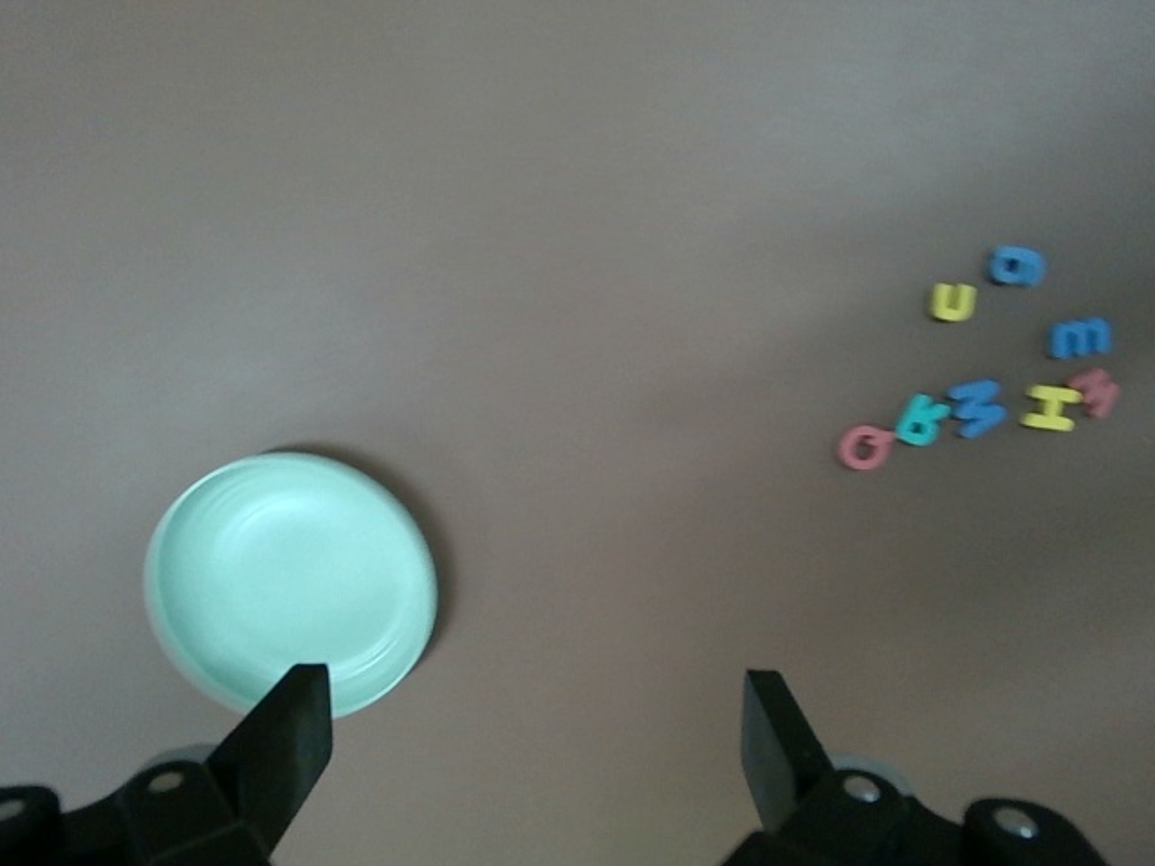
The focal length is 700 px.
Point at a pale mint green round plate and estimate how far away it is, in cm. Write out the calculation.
Pixel: (286, 560)
Opposite edges: (144, 574), (435, 591)
Size in the image = sqrt((435 - 144)^2 + (591 - 574)^2) = 291 px
Real size ≈ 20.1 cm
Depth = focal length * real size / size in the image = 700 * 20.1 / 291 = 48.4 cm
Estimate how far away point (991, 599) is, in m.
0.53
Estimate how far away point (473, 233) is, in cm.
46.5
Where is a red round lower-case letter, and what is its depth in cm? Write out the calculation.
Pixel: (863, 446)
Opposite edges: (839, 440), (889, 455)
Size in the image = sqrt((889 - 839)^2 + (455 - 440)^2) = 52 px
Real size ≈ 3.8 cm
Depth = focal length * real size / size in the image = 700 * 3.8 / 52 = 51.2 cm
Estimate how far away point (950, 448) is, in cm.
50.2
